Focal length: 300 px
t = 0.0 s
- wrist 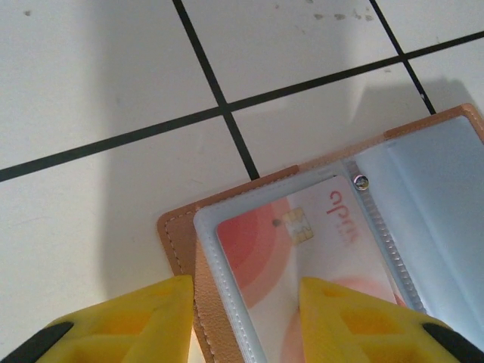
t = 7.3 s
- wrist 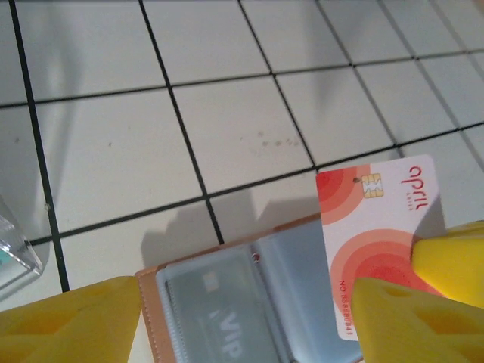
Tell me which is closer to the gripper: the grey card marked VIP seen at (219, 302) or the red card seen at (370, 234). the red card
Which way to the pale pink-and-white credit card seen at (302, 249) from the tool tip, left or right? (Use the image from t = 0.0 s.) right
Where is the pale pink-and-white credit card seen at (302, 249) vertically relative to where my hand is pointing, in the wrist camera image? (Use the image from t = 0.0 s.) up by 0.006 metres
